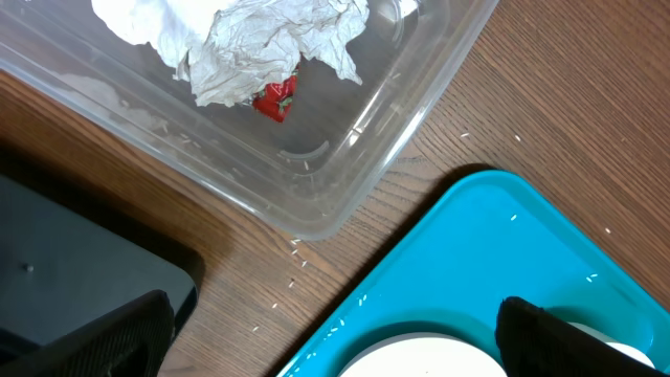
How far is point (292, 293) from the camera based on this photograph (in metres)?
0.307

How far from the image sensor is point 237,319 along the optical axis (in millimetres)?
310

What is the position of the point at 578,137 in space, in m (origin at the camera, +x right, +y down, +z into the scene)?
(0.207, -0.044, 0.288)

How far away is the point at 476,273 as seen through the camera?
12.18 inches

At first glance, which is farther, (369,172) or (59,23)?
(59,23)

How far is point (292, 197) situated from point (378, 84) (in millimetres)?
114

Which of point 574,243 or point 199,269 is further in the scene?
point 574,243

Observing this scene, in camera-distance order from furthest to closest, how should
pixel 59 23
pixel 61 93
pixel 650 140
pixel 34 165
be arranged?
1. pixel 650 140
2. pixel 34 165
3. pixel 59 23
4. pixel 61 93

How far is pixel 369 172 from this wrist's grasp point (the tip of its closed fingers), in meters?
0.099

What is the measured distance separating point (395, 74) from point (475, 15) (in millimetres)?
103

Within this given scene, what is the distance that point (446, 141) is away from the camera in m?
0.282

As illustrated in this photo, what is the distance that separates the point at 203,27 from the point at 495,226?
276mm

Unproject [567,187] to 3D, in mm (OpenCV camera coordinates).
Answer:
(205, -1, 298)

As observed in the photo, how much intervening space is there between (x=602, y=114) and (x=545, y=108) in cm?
5.1

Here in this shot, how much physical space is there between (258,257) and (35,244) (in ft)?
0.599

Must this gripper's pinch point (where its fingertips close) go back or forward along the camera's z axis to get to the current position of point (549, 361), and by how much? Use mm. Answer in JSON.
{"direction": "back", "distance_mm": 21}

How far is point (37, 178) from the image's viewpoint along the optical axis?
27.0 centimetres

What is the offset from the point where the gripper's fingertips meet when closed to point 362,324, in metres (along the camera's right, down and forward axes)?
(0.025, 0.091, 0.220)

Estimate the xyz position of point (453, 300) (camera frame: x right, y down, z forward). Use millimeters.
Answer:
(109, 103, 315)

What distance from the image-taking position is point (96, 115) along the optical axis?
0.529ft

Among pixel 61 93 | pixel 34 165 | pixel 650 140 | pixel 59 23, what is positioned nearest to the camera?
pixel 61 93

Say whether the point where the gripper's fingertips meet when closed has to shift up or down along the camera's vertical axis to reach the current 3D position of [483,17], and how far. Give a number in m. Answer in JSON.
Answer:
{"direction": "up", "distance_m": 0.116}

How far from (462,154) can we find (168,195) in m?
0.247

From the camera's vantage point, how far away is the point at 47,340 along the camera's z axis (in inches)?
11.85

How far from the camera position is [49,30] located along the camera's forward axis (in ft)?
0.798

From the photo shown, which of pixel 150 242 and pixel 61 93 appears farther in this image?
pixel 150 242

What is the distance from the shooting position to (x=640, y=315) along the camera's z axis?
1.081 feet
